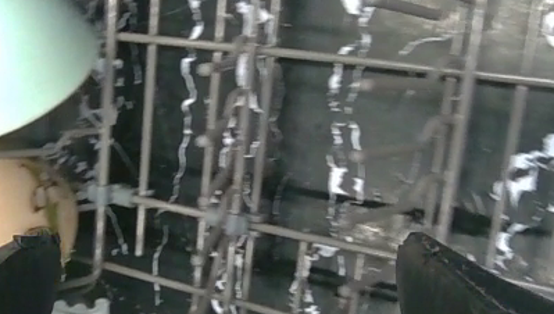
[request] Tell me the distance from the viewpoint to the spot at pixel (193, 145). Reply in plain English.
[reply] I'd say 14.2 inches.
[request] Tell me the distance from the viewpoint to the spot at pixel (120, 149). Reply in plain English.
[reply] I'd say 14.9 inches.
[request] Tell me the distance from the viewpoint to the spot at pixel (210, 159). Reply in plain English.
[reply] I'd say 13.9 inches.
[request] Tell me the distance from the viewpoint to the spot at pixel (293, 96). Reply in plain English.
[reply] I'd say 13.2 inches.
[request] Tell me the distance from the viewpoint to the spot at pixel (204, 3). Reply in plain English.
[reply] I'd say 13.6 inches.
[request] Tell me the distance from the viewpoint to the spot at pixel (338, 2). Reply in plain English.
[reply] I'd say 12.6 inches.
[request] Please report the distance between the lens and the spot at pixel (529, 207). Reply in plain English.
[reply] Roughly 11.8 inches.
